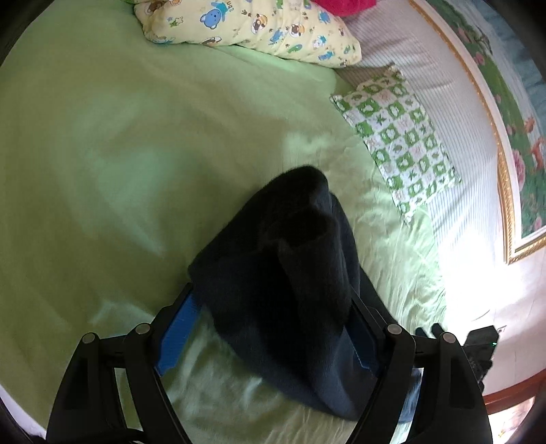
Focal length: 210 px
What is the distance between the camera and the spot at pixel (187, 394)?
8.2 centimetres
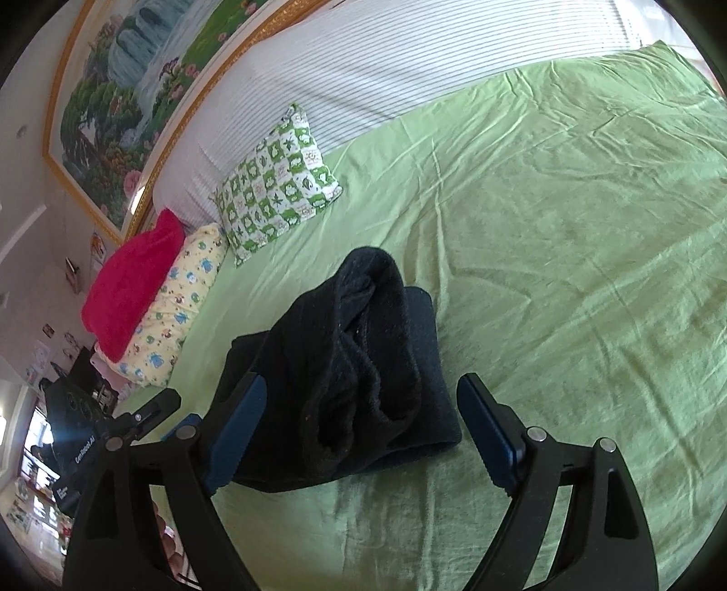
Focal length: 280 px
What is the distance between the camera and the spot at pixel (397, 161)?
43.8 centimetres
